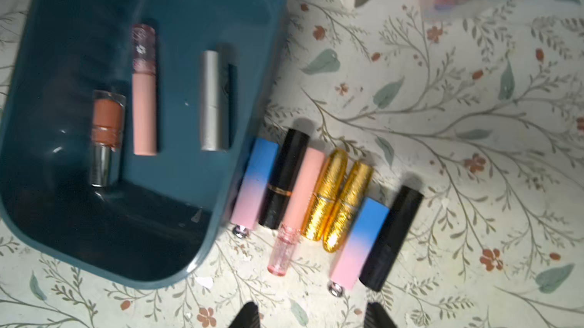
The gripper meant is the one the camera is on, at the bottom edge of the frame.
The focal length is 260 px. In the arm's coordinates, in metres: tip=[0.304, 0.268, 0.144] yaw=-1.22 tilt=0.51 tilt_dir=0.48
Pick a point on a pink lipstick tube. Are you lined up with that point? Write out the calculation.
Pink lipstick tube: at (142, 32)
Spot straight below the gripper: (326, 243)
Offset right in the picture: about -0.158 m
Offset up in the picture: about 0.163 m
Picture right, in the arm's axes = (cos(yaw), sin(yaw)) = (cos(-1.22), sin(-1.22)) = (0.344, -0.939)
Picture up, in the arm's axes = (-sin(yaw), cos(yaw)) = (0.939, 0.344)
Move = offset right * picture right + offset up * picture up = -0.158 * (0.344, -0.939) + 0.163 * (0.939, 0.344) = (0.099, 0.204) m
Target = tip + move = (0.304, 0.268) + (0.099, 0.204) = (0.403, 0.472) m
Length of the move = sqrt(0.099^2 + 0.204^2) = 0.227 m
Lined up (within 0.02 m)? 0.227 >= 0.02, so no
